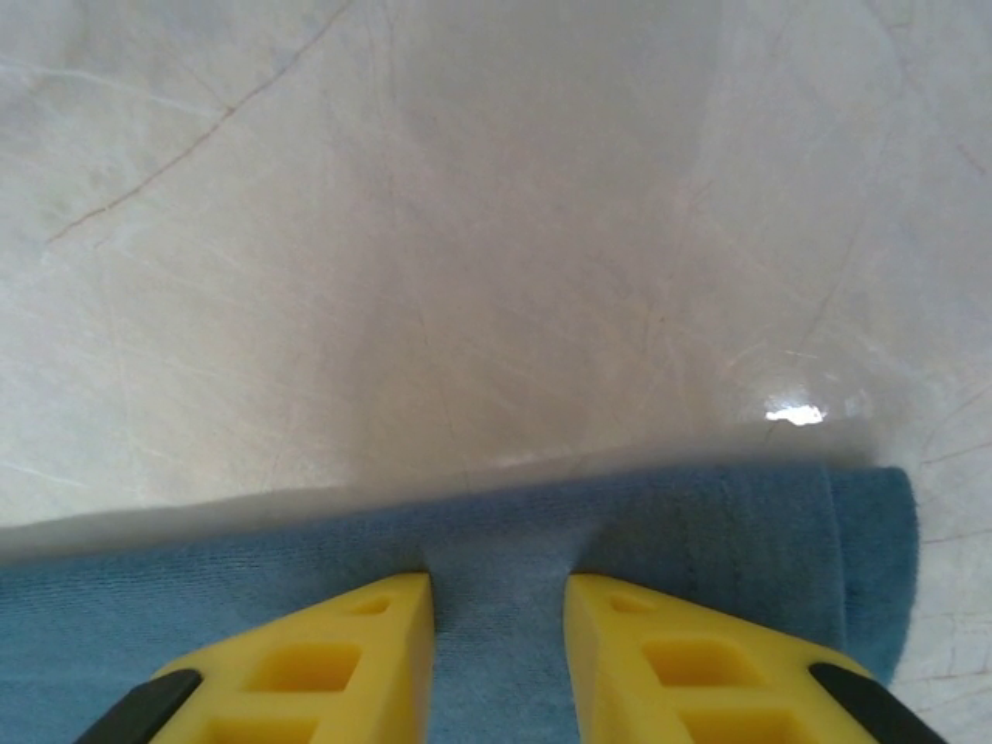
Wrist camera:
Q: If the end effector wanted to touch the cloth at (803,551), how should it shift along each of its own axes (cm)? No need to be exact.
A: 4 centimetres to the right, 2 centimetres up, 1 centimetre back.
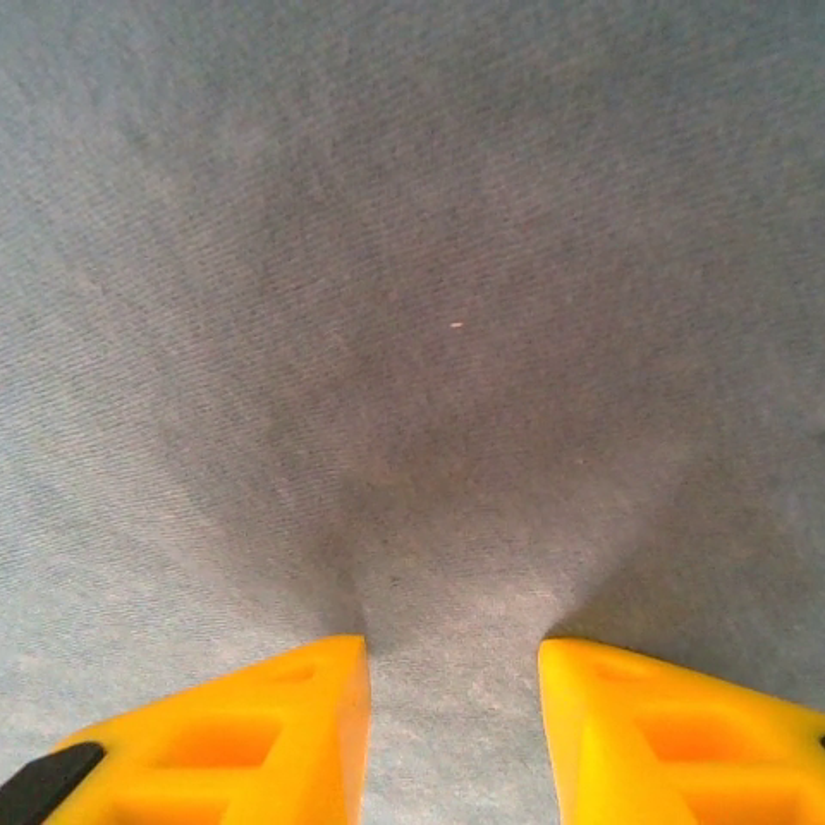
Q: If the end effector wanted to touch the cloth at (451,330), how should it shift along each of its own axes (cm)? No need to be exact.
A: 0 centimetres to the left, 5 centimetres up, 1 centimetre back.
